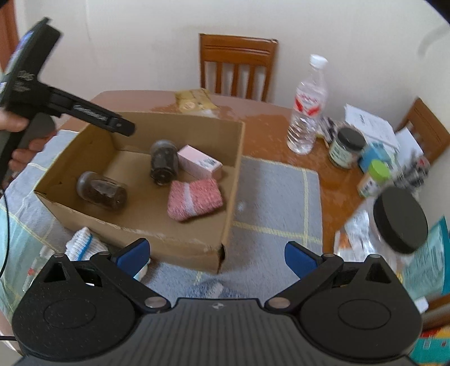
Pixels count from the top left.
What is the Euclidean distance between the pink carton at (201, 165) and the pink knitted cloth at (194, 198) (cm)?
roughly 6.7 cm

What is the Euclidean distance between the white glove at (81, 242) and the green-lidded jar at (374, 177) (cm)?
roughly 48.4 cm

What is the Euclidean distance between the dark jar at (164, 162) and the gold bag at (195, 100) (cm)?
roughly 19.4 cm

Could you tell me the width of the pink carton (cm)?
I'd estimate 4.4 cm.

